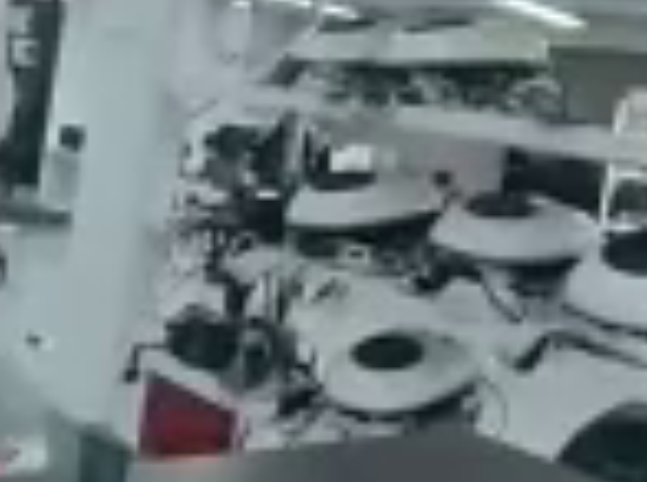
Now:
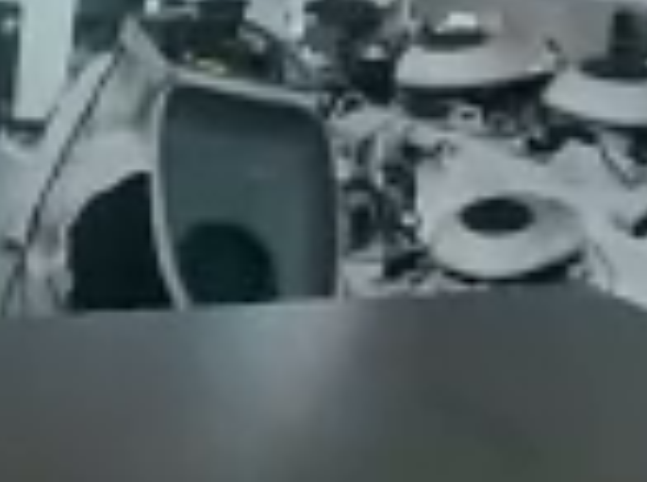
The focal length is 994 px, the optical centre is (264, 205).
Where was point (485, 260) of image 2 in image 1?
[377, 396]
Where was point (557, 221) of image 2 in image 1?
[448, 356]
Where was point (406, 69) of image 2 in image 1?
[296, 209]
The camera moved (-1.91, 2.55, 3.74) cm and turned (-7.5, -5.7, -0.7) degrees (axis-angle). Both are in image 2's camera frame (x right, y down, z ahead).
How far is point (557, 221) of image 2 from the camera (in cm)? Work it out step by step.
In image 1: (448, 356)
Lens distortion: small
With the camera's turn undone = (448, 356) rotated by (7.5, 5.7, 0.7) degrees = (549, 229)
Shift in x = 549 − 557 = -8 px, too small to triangulate
Depth by eye ≈ 235.5 cm
